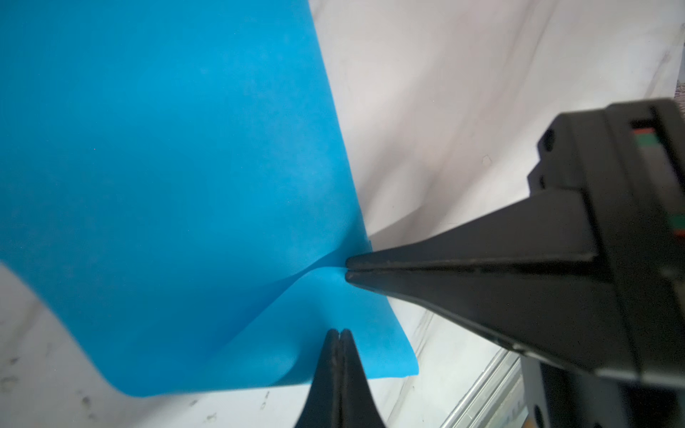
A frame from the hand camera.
For this image, is pixel [220, 311] less than 1 inch away from the camera? No
What depth does the camera see pixel [107, 176] at? Close to 2.6 inches.
What's the length of the vector from pixel [220, 311] to pixel [453, 173]? Approximately 5.2 inches.
